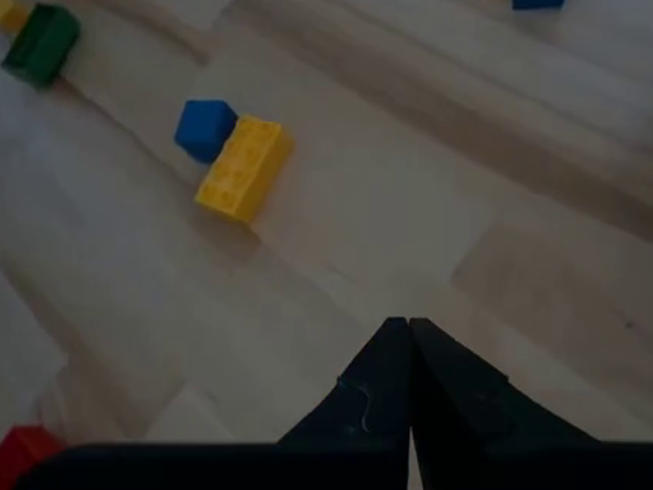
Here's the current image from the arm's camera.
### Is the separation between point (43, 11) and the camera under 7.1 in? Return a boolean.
False

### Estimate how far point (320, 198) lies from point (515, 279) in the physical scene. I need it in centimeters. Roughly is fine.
Somewhere around 12 cm.

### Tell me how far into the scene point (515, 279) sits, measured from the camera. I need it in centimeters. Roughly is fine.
Roughly 25 cm.

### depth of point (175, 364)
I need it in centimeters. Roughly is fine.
About 30 cm.

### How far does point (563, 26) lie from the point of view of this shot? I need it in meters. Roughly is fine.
Approximately 0.29 m.

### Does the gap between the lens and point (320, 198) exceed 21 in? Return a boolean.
False

